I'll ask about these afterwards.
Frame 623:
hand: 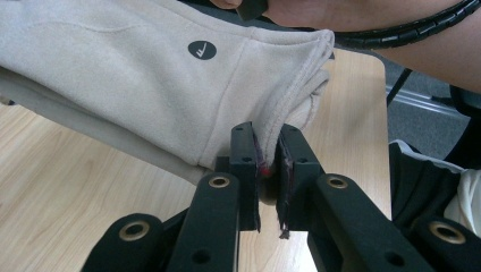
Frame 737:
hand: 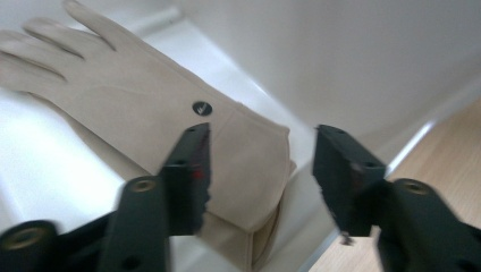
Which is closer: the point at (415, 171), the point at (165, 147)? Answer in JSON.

{"estimate": "point at (165, 147)"}

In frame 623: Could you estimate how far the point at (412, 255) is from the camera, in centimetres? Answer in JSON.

{"estimate_cm": 4.7}

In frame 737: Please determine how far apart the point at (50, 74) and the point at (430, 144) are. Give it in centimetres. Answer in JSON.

{"estimate_cm": 31.4}

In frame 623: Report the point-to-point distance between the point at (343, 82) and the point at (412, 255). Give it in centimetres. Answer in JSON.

{"estimate_cm": 37.0}

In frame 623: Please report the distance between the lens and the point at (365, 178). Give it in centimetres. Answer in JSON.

{"estimate_cm": 29.2}

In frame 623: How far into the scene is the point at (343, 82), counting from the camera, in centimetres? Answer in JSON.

{"estimate_cm": 37.9}

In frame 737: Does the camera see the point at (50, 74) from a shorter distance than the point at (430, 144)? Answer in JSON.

{"estimate": true}

